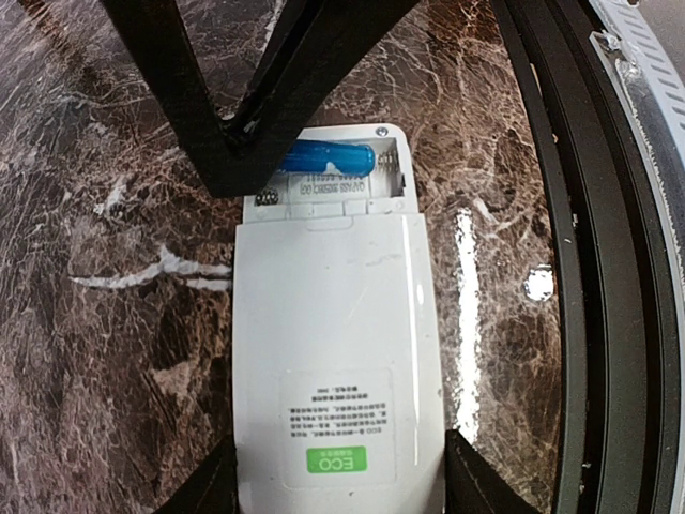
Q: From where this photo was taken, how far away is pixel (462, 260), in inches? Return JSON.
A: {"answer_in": 4.5}
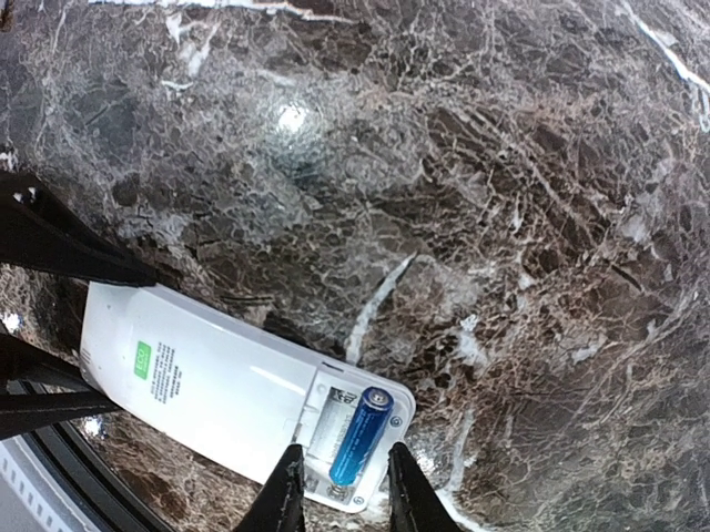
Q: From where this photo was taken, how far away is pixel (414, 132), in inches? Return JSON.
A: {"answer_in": 5.1}
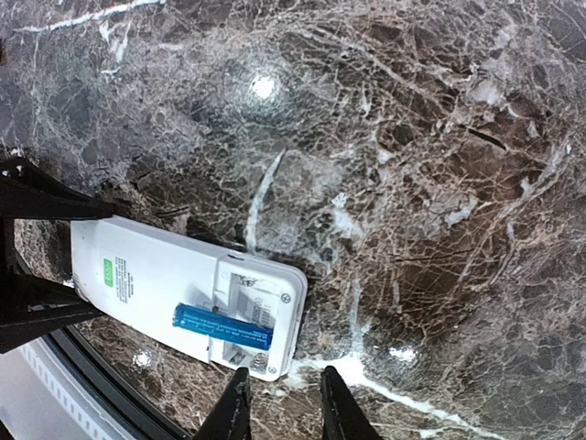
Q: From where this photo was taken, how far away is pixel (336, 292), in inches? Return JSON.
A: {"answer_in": 5.0}
